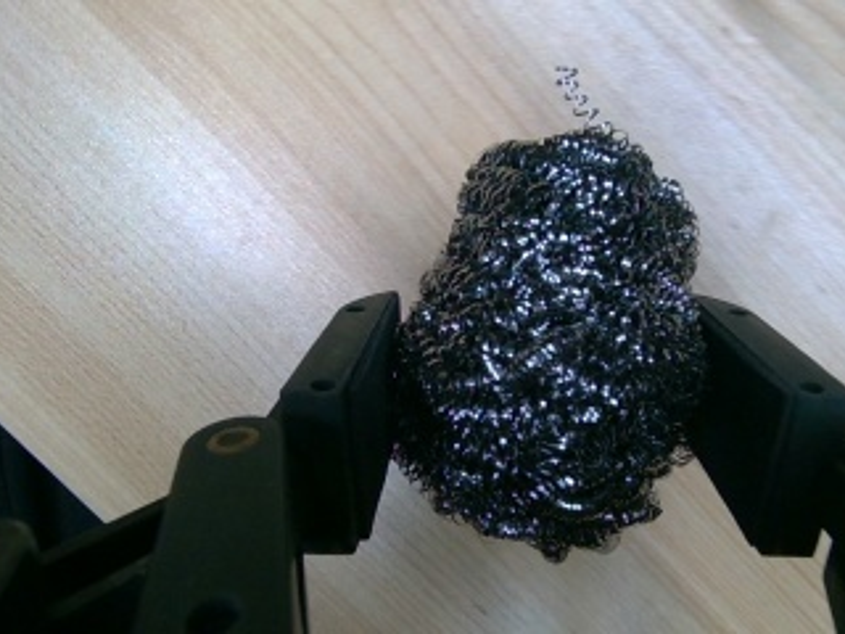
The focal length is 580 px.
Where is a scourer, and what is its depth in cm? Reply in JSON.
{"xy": [550, 347], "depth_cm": 7.7}
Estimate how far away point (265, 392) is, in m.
0.142
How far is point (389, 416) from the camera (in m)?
0.092
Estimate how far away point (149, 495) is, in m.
0.145
